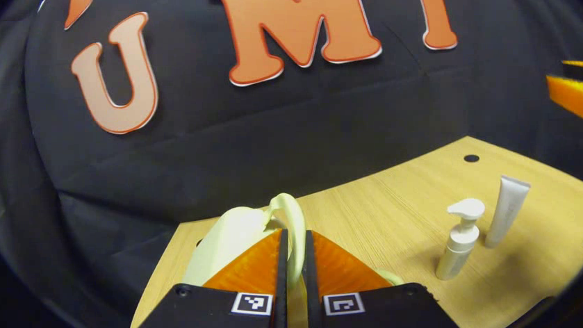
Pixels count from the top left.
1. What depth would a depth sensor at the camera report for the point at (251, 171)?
Approximately 25.0 inches
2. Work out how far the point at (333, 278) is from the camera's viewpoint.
Approximately 3.5 inches
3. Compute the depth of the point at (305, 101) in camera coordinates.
Approximately 21.4 inches
